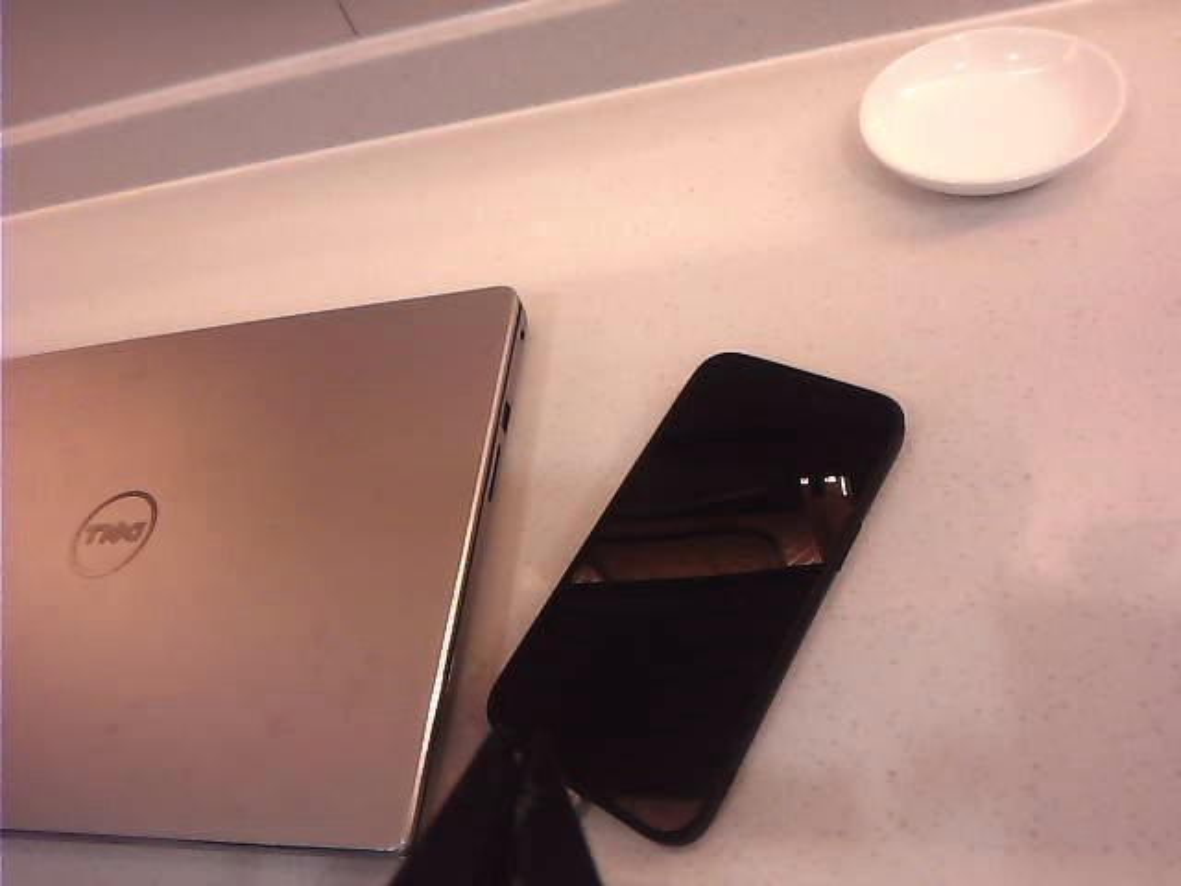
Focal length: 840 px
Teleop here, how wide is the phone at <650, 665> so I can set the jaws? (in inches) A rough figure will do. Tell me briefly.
Probably around 3 inches.
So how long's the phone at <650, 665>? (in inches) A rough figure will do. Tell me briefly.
Roughly 6 inches.
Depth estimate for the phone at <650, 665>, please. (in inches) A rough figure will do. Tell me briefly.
Estimated at 10 inches.
